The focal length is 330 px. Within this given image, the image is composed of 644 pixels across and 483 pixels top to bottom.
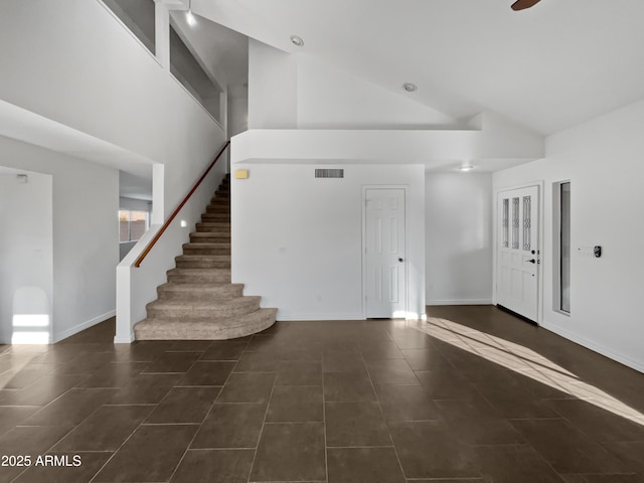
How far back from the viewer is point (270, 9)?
4465mm

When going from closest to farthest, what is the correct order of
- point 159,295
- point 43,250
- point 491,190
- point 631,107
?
point 631,107
point 43,250
point 159,295
point 491,190

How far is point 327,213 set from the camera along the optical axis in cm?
555

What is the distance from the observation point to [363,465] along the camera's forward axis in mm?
2164

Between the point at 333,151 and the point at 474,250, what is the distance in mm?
3523

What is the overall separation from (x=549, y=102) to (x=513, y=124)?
2.81 feet

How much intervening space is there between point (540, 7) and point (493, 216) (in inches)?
162

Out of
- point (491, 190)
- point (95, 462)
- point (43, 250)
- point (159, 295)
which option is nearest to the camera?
point (95, 462)

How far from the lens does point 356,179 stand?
5562mm

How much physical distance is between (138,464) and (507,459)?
8.03 ft

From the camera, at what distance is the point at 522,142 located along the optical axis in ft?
16.6

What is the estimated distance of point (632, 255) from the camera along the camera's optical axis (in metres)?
3.65

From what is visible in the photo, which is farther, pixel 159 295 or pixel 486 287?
pixel 486 287

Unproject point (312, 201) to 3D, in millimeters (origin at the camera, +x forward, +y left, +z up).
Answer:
(5539, 159, 661)

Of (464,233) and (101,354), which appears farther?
(464,233)

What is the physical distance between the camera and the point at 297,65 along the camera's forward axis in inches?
220

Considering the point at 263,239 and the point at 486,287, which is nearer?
the point at 263,239

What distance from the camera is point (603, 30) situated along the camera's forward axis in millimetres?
2947

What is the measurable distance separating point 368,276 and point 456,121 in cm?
295

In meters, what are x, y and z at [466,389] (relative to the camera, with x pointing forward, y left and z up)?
(3.18, -1.38, -1.42)

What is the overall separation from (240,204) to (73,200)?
2.34 metres

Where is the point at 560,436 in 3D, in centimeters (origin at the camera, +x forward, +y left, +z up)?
(248, -178, -145)

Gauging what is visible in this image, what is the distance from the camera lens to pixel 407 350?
13.7 feet
